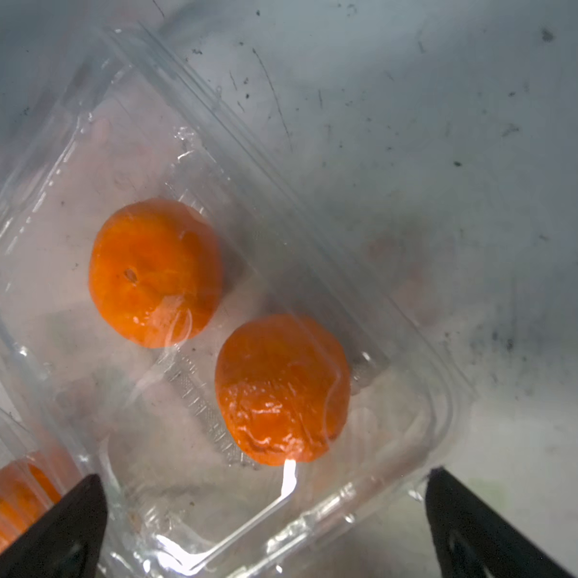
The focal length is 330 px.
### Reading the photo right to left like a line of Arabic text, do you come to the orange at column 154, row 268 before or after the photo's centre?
after

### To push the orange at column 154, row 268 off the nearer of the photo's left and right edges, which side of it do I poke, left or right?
right

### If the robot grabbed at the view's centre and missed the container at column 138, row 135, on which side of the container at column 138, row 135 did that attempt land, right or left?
right

